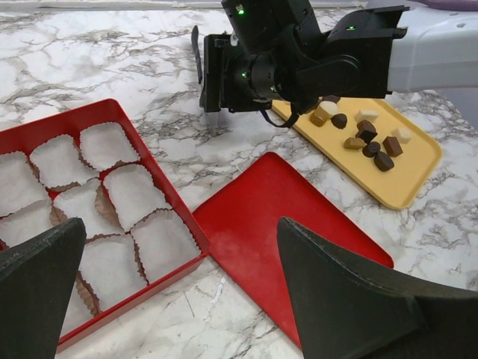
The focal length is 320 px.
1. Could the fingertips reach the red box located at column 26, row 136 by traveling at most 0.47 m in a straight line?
yes
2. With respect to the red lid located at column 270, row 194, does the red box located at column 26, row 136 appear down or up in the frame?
up
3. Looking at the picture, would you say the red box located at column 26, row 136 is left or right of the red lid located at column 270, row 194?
left
